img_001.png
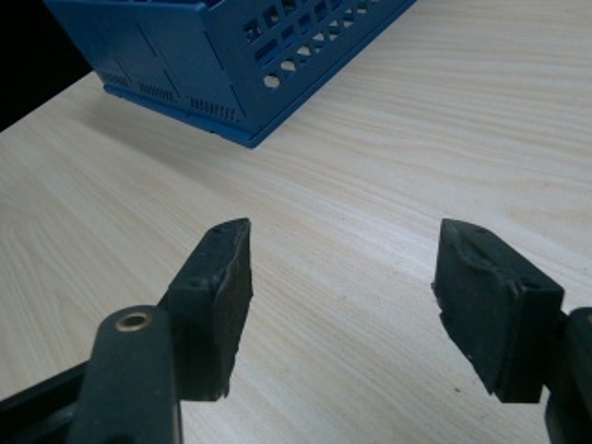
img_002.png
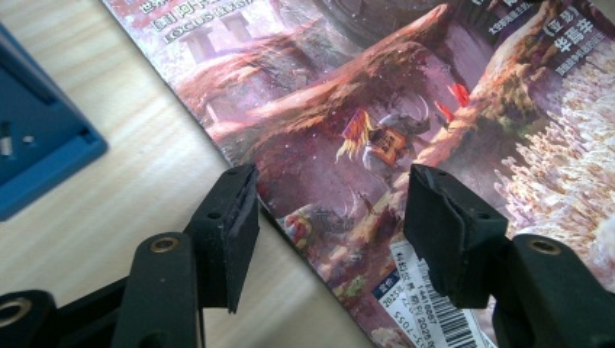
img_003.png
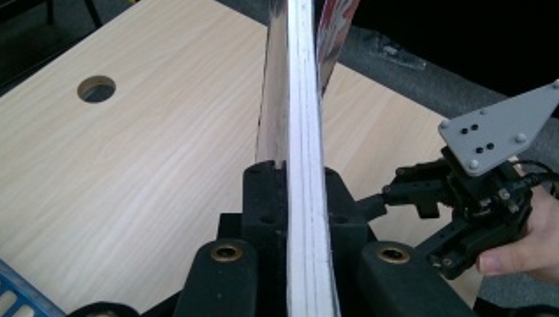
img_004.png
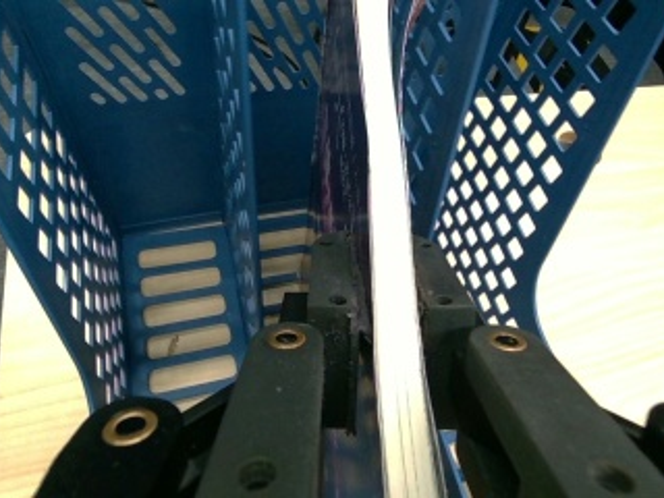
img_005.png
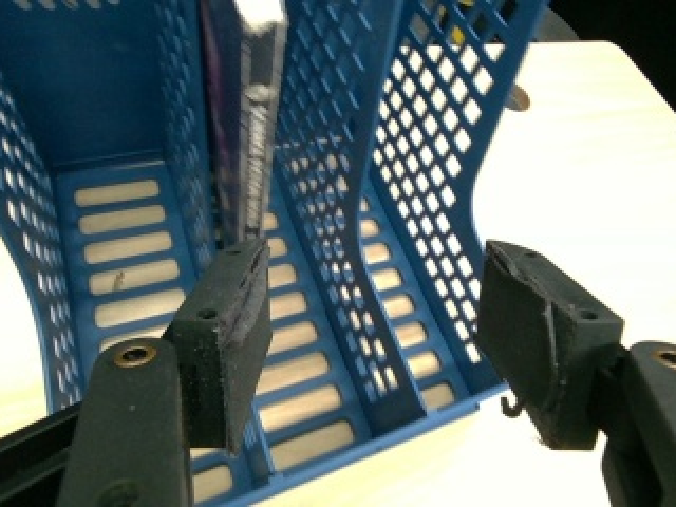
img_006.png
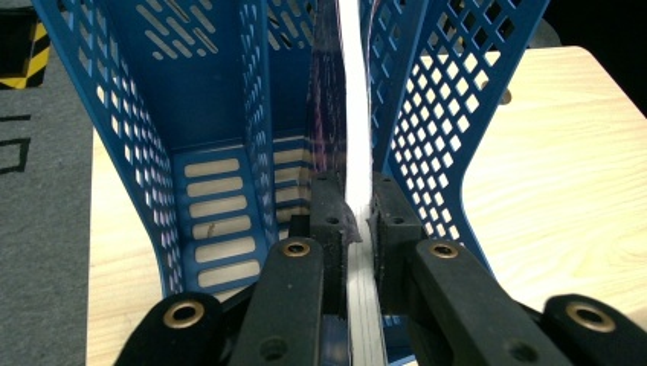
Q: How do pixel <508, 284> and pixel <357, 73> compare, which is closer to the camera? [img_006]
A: pixel <357, 73>
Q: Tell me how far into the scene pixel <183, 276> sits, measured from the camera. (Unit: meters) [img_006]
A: 0.310
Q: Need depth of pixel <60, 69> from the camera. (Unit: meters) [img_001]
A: 0.560
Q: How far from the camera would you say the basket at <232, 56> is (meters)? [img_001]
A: 0.247
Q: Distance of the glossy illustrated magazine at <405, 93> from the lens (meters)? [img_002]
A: 0.134
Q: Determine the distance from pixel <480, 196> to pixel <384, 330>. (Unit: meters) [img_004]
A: 0.257
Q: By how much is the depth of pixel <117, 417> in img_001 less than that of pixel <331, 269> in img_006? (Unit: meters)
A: 0.032
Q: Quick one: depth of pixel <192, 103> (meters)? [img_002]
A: 0.122
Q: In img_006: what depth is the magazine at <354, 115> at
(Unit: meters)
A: 0.094
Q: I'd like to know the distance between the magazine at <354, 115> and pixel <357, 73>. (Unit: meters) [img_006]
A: 0.013
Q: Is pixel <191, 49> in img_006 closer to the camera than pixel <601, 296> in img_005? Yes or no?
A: Yes
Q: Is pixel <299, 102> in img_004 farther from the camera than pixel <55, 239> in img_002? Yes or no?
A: Yes
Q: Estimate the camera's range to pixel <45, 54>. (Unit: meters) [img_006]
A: 1.178
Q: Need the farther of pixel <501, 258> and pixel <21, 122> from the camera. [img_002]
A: pixel <21, 122>
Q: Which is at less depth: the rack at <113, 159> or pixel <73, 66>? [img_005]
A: pixel <73, 66>
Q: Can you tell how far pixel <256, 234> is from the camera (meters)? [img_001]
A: 0.229
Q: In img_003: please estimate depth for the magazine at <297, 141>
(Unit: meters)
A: 0.084
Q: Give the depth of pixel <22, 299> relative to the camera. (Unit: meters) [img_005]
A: 0.299
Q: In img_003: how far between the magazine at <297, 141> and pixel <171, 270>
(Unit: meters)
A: 0.338
